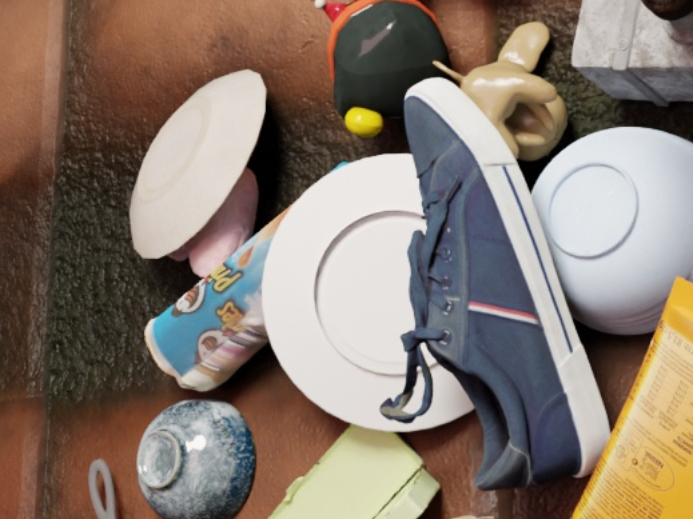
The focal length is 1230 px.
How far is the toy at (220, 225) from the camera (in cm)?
107.3
